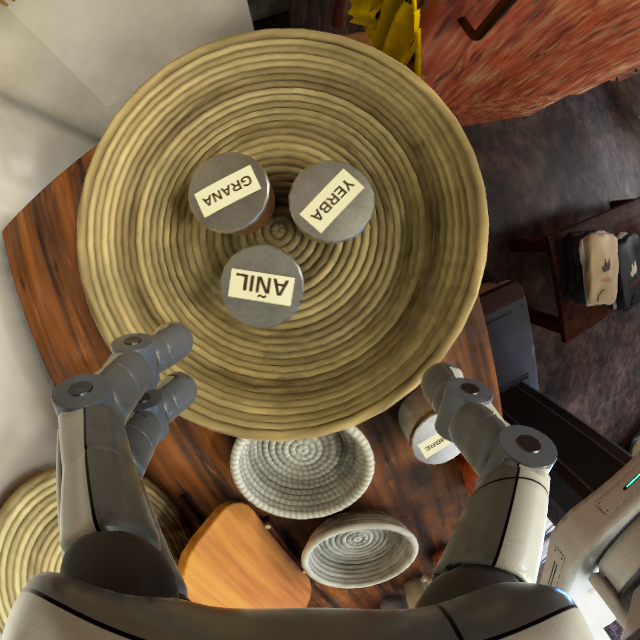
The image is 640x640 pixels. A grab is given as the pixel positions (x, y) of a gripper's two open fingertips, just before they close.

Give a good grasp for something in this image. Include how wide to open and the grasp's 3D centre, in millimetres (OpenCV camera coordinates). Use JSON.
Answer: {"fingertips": [[282, 188], [376, 226]], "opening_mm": 88, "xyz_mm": [8, -97, 259]}

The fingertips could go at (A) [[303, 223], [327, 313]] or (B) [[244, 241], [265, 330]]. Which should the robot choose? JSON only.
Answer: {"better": "B", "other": "slips"}

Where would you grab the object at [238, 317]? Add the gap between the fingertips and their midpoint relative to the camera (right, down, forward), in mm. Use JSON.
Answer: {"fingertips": [[232, 251], [306, 307]], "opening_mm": 82, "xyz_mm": [-44, -35, 270]}

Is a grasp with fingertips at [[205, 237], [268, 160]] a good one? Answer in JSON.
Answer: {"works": true}

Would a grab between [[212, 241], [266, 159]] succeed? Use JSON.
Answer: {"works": true}

